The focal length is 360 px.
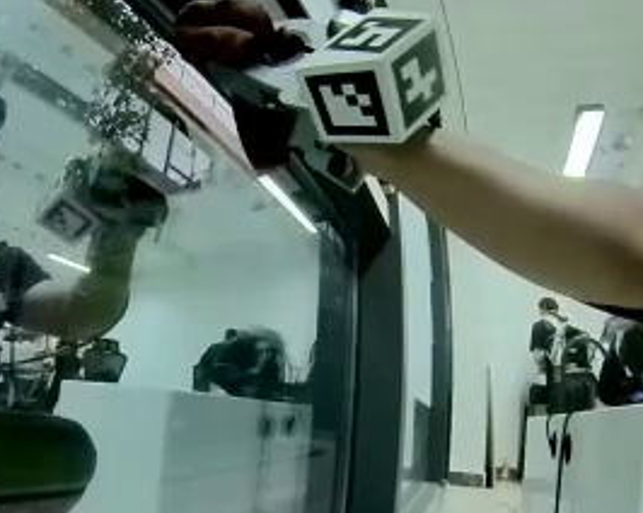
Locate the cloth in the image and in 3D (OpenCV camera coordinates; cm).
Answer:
(218, 35), at (-7.4, -18.3, 28.3)

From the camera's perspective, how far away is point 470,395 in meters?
2.757

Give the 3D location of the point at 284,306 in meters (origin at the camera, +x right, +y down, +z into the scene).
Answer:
(-0.061, 0.081, 0.603)

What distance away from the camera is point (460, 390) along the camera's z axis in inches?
109.06

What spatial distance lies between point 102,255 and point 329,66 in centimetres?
26.4

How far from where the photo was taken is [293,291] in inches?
25.02

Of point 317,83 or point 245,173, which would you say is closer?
point 317,83

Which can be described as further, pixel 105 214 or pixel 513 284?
pixel 513 284

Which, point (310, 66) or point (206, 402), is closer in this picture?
point (310, 66)

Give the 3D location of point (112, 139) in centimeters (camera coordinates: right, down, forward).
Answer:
(-21.4, -13.6, 35.5)

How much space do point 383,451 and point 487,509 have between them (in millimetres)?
1717

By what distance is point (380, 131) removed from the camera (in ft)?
0.848

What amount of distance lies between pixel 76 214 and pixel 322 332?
507mm

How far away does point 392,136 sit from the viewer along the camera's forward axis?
0.844ft

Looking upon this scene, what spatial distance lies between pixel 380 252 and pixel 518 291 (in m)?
2.783

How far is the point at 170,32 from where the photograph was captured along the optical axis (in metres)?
0.373

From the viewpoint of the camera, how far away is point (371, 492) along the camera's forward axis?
622 mm

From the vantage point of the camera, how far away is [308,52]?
29.8cm
